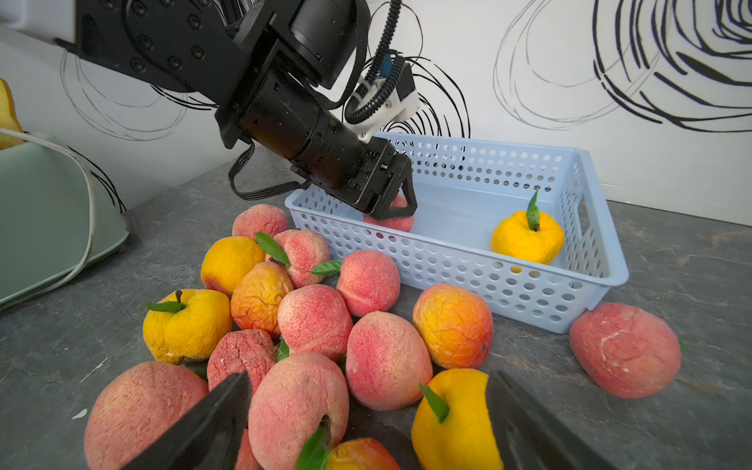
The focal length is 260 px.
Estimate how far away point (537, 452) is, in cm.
6.9
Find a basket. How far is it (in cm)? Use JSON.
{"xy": [476, 180], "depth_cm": 44.6}
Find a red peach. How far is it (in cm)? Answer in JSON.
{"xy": [387, 364], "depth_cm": 18.3}
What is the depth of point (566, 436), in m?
0.064
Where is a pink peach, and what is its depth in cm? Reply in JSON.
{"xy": [314, 319], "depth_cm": 21.8}
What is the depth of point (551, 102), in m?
0.432
